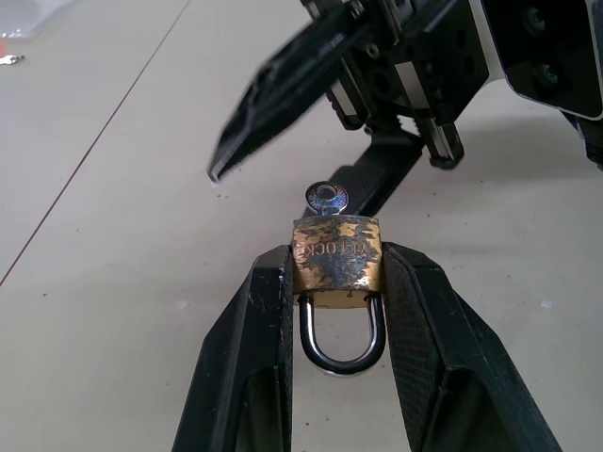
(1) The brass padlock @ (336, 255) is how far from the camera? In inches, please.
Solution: roughly 3.7 inches
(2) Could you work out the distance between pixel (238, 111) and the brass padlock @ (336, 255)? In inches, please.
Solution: roughly 2.0 inches
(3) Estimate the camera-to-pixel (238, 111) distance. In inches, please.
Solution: roughly 4.2 inches
